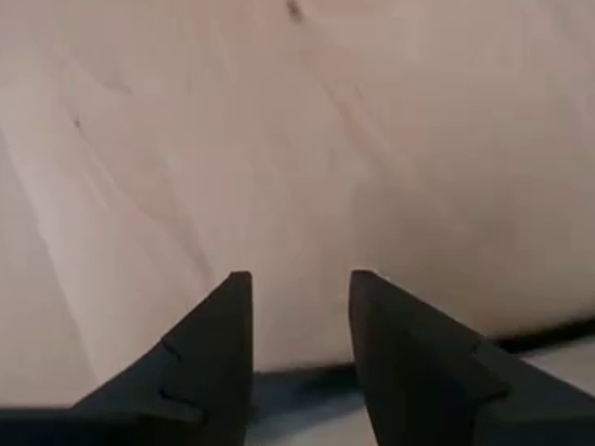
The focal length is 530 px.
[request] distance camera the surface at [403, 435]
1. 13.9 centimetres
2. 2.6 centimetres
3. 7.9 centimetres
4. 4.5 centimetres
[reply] 3. 7.9 centimetres
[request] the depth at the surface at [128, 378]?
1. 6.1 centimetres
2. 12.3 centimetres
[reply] 1. 6.1 centimetres
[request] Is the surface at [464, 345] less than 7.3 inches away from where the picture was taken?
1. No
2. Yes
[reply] 2. Yes
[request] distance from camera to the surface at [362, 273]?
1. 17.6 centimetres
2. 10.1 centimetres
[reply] 2. 10.1 centimetres
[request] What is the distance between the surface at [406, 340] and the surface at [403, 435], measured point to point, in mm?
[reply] 15 millimetres
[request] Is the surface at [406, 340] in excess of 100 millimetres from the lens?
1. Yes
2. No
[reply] 2. No
